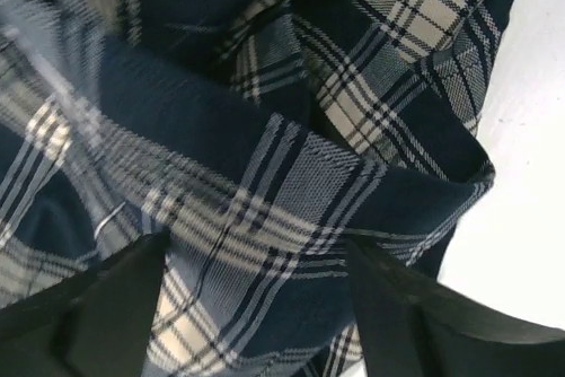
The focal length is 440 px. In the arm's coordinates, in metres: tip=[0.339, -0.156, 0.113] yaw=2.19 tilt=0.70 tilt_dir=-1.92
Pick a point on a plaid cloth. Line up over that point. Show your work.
Plaid cloth: at (139, 88)
Where the gripper would land: (254, 241)
Error right in the picture ≈ -0.021 m
Error up in the picture ≈ 0.052 m
Picture right, in the arm's axes = (cos(yaw), sin(yaw)) = (cos(2.19), sin(2.19)) = (-0.580, 0.814)
Picture up, in the arm's axes = (-sin(yaw), cos(yaw)) = (-0.814, -0.580)
Move = error right * picture right + error up * picture up = -0.021 * (-0.580, 0.814) + 0.052 * (-0.814, -0.580) = (-0.030, -0.047) m
Goal = tip + move = (0.339, -0.156) + (-0.030, -0.047) = (0.309, -0.203) m
Length of the move = sqrt((-0.030)^2 + (-0.047)^2) = 0.056 m
Lined up to begin with (within 0.02 m)? 0.056 >= 0.02, so no
